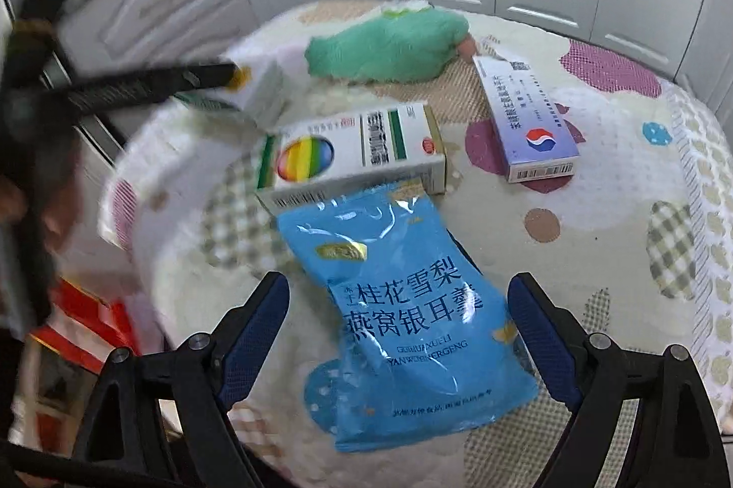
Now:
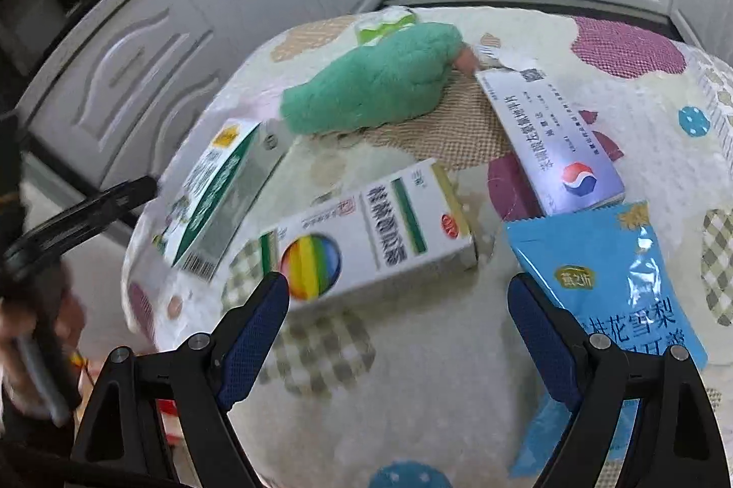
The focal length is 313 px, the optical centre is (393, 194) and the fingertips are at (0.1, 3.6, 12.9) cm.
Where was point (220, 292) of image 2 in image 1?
[211, 190]
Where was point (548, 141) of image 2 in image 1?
[521, 110]
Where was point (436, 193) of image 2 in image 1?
[422, 124]
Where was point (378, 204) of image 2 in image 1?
[373, 122]
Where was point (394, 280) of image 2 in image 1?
[374, 179]
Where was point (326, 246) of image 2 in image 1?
[323, 146]
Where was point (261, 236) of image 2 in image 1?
[267, 140]
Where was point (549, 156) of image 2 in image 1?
[519, 120]
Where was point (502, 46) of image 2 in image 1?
[501, 45]
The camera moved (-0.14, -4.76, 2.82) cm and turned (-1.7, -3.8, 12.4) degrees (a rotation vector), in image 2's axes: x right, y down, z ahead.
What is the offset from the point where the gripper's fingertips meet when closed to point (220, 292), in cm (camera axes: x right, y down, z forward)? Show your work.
Match in image 1: (211, 190)
Lens distortion: too large to triangulate
Depth ≈ 18.0 cm
Right of the camera ≈ -11.7 cm
Down from the camera ≈ 6.6 cm
Offset = (right, down, depth) - fingertips = (-11.7, 6.6, 18.0) - (0.1, 3.6, 12.9) = (-11.8, 3.0, 5.1) cm
Between the fingers? no
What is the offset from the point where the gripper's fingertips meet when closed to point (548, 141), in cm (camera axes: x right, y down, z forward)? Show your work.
Match in image 1: (521, 110)
Lens distortion: too large to triangulate
Depth ≈ 14.4 cm
Right of the camera ≈ 8.0 cm
Down from the camera ≈ -2.7 cm
Offset = (right, down, depth) - fingertips = (8.0, -2.7, 14.4) - (0.1, 3.6, 12.9) = (7.9, -6.3, 1.5) cm
Between the fingers? no
